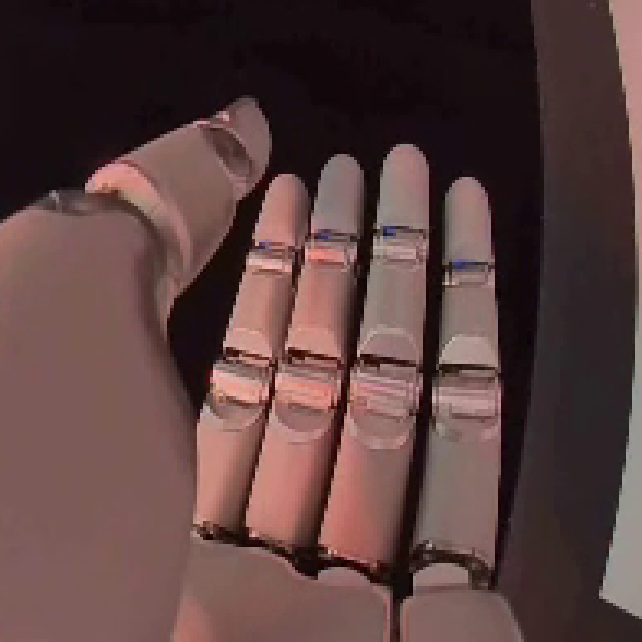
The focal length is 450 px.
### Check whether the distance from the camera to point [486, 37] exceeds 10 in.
Yes

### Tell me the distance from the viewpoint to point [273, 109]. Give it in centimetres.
It's roughly 60.4 cm from the lens.

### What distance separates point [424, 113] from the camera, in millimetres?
Close to 616 mm.

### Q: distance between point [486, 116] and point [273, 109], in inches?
It's about 12.2 in.

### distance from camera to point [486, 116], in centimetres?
That's 62.0 cm.

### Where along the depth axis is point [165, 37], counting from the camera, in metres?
The depth is 0.608 m.

